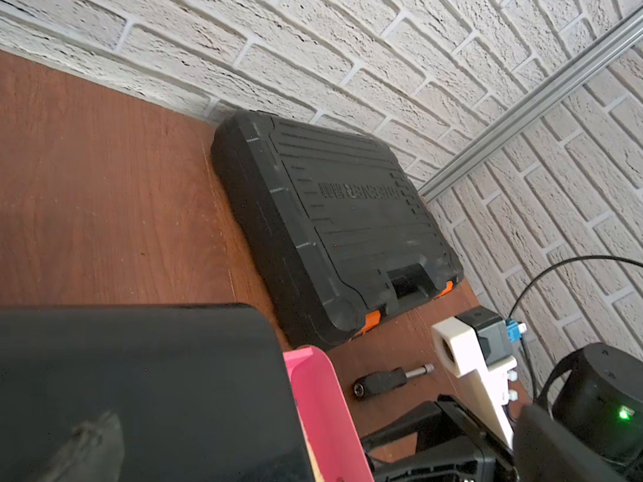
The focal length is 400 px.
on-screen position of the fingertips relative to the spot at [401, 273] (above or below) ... below
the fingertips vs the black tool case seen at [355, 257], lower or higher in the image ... lower
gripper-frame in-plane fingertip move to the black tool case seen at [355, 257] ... right: 3.9 cm; down: 17.3 cm
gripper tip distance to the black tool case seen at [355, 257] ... 35.7 cm
